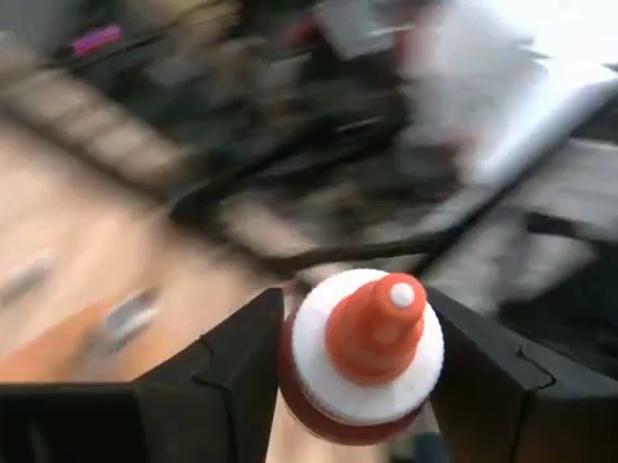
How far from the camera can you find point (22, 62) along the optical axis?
2.269 ft

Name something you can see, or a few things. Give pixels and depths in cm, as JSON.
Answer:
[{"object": "cap", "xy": [359, 337], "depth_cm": 7.1}]

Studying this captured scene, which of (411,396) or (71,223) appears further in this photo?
(71,223)

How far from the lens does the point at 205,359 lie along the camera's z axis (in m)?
0.068

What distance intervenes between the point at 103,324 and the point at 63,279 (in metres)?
0.142

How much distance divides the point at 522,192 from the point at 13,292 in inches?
27.85

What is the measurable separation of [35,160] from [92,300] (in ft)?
0.758

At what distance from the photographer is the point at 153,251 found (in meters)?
0.582

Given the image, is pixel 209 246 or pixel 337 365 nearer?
pixel 337 365

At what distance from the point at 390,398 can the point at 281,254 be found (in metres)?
0.664

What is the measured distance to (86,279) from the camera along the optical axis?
1.549ft

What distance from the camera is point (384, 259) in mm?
755

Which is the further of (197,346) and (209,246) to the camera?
(209,246)

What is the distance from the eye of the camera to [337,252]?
72.7 centimetres

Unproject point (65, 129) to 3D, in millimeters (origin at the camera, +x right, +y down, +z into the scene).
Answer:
(-371, -156, 636)

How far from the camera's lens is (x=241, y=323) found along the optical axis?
0.271 feet

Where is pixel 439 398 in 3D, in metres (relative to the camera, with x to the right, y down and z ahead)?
(0.028, 0.036, 0.088)

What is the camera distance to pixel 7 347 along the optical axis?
1.189 feet
